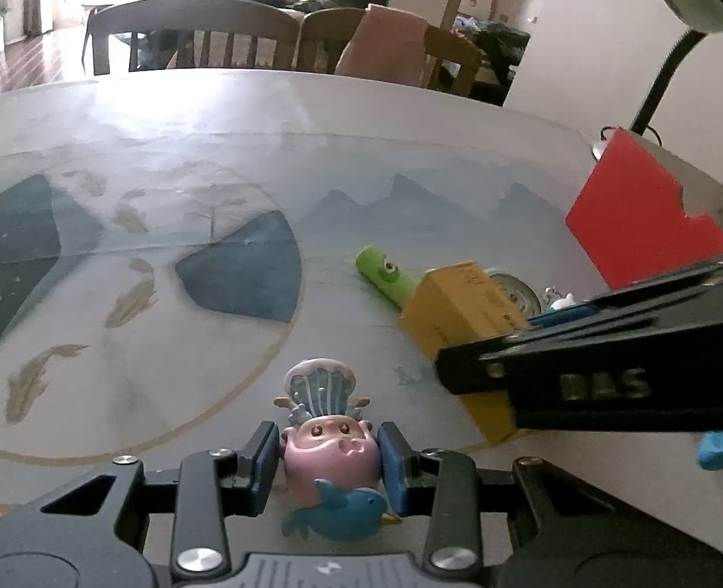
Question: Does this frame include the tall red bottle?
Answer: no

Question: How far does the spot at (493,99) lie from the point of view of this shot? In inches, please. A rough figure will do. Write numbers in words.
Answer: one hundred twenty-two inches

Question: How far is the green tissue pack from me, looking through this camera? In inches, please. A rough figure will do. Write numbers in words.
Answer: green tissue pack not visible

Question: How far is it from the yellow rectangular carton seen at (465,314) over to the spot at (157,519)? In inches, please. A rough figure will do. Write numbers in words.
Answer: five inches

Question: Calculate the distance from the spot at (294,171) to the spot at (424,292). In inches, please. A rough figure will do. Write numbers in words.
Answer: seven inches

